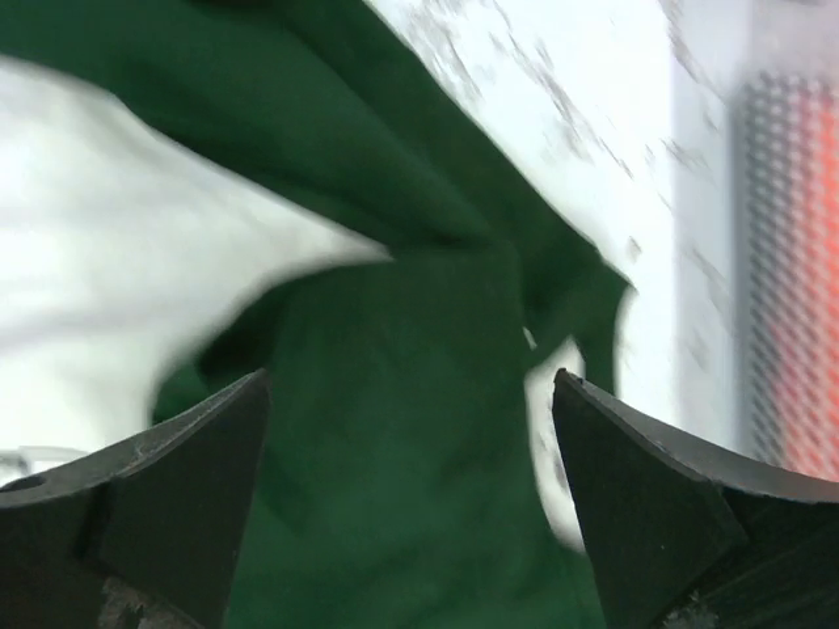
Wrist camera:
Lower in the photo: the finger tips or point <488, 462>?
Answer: In the photo, point <488, 462> appears lower than the finger tips.
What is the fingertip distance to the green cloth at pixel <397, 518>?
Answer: The green cloth at pixel <397, 518> is located 5.7 inches from the end effector's fingertips.
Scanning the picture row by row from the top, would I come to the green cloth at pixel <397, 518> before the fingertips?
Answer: No.
